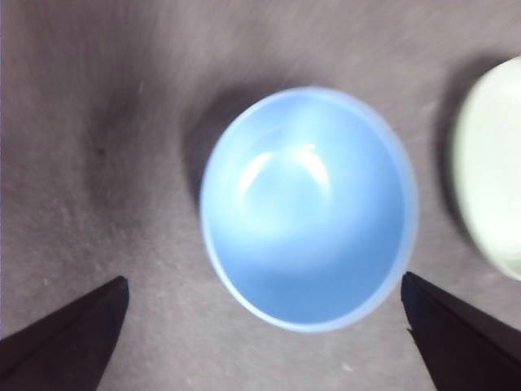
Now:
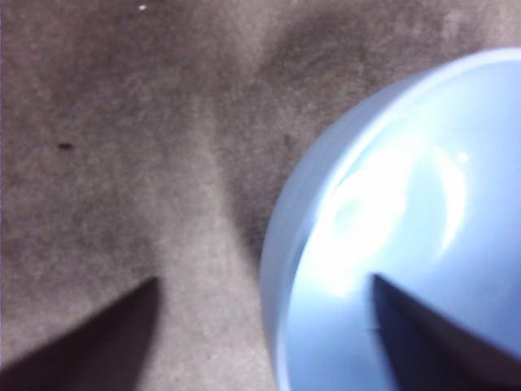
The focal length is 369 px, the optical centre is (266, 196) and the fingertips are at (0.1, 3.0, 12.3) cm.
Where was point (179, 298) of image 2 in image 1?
[161, 242]
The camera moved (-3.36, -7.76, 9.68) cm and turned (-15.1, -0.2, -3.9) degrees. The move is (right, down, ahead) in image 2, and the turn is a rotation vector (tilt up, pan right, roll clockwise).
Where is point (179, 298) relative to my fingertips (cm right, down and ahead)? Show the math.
Same point in image 1: (161, 242)
Lens distortion: small
Corrected for the turn = (161, 242) rotated by (15.1, 0.2, 3.9) degrees = (162, 137)
Shift in y = 137 - 298 = -161 px
Pixels from centre = 137 - 196 = -59 px
Depth = (focal length * move down - pixels from centre * move ahead) / shift = (369 * (-7.76) - (-59) * 9.68) / (-161) = (-2863.44 - (-571.12)) / (-161) = -2292.32 / (-161) = 14.2 cm
Right of the camera = (x - centre x) * depth / focal length = (179 - 266) * 14.2 / 369 = -3.3 cm
Down from the camera = (y - centre y) * depth / focal length = (298 - 196) * 14.2 / 369 = 3.9 cm
From the fingertips = (right, down, depth) - fingertips = (-3.3, 3.9, 14.2) - (0.1, 3.0, 12.3) = (-3.4, 0.9, 1.9) cm
Would the fingertips close on that exact spot? maybe
